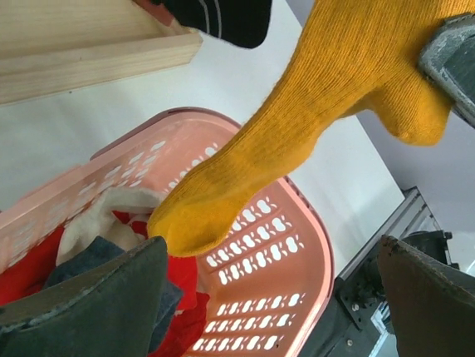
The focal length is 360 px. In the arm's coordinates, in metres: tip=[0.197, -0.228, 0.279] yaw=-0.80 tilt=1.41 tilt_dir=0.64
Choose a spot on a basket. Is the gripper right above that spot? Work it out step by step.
Basket: at (265, 274)
Where the gripper would land: (101, 325)
Gap right in the image ≈ 0.124 m
Gap up in the image ≈ 0.049 m
Image right, in the arm's axes = (cos(yaw), sin(yaw)) = (cos(-0.80), sin(-0.80)) = (0.697, -0.717)
Image up, in the arm's axes = (-sin(yaw), cos(yaw)) = (0.717, 0.697)
Move = gap right · image right + gap up · image up = 0.124 · (0.697, -0.717) + 0.049 · (0.717, 0.697) = (0.122, -0.055) m
Target = tip + move = (0.197, -0.228) + (0.122, -0.055) = (0.319, -0.283) m
Length of the move = √(0.122² + (-0.055)²) = 0.134 m
Lined up (within 0.02 m)? 0.134 ≥ 0.02, so no
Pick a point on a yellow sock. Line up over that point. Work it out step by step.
Yellow sock: at (350, 72)
Where the gripper would land: (101, 325)
Gap right in the image ≈ -0.004 m
Gap up in the image ≈ 0.049 m
Image right, in the arm's axes = (cos(yaw), sin(yaw)) = (cos(-0.80), sin(-0.80)) = (0.697, -0.717)
Image up, in the arm's axes = (-sin(yaw), cos(yaw)) = (0.717, 0.697)
Move = gap right · image right + gap up · image up = -0.004 · (0.697, -0.717) + 0.049 · (0.717, 0.697) = (0.032, 0.037) m
Target = tip + move = (0.197, -0.228) + (0.032, 0.037) = (0.229, -0.191) m
Length of the move = √(0.032² + 0.037²) = 0.049 m
Lined up already (within 0.02 m)? 0.049 ≥ 0.02, so no
